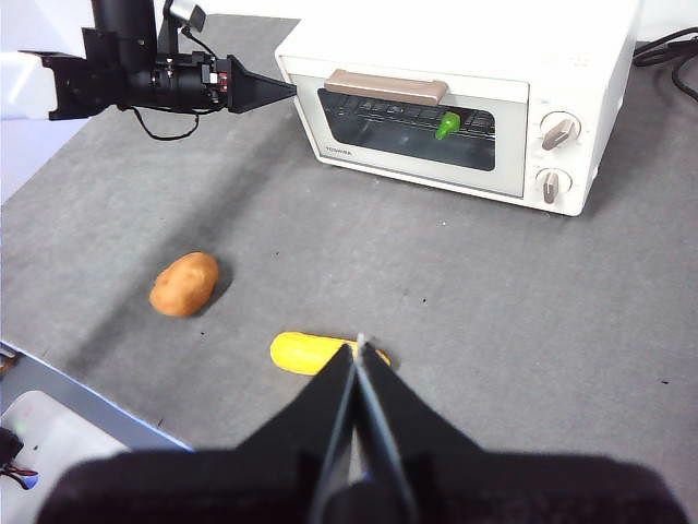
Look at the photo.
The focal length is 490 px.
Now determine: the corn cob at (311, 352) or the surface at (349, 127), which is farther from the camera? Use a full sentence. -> Comparing the surface at (349, 127) and the corn cob at (311, 352), the more distant object is the surface at (349, 127).
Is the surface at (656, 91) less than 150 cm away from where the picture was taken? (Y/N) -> Y
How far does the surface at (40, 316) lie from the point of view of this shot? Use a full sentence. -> In this image, the depth of the surface at (40, 316) is roughly 69.0 cm.
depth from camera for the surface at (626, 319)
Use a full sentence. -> The surface at (626, 319) sits 50.9 cm from the camera.
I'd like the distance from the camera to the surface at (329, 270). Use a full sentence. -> The camera is separated from the surface at (329, 270) by 62.9 cm.
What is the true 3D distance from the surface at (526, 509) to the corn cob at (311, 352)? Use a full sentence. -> The segment joining the surface at (526, 509) and the corn cob at (311, 352) has a length of 47.9 cm.
